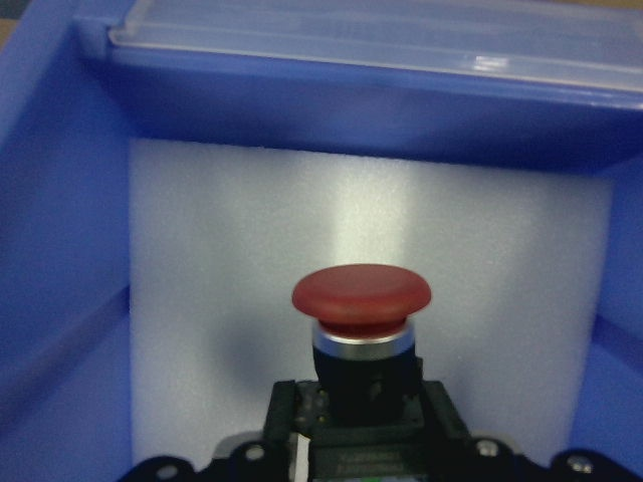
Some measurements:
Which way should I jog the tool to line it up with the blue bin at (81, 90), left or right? left
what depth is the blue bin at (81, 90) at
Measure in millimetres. 122
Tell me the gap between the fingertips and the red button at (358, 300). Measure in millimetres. 48
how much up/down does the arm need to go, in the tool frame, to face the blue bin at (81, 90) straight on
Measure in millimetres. up by 101
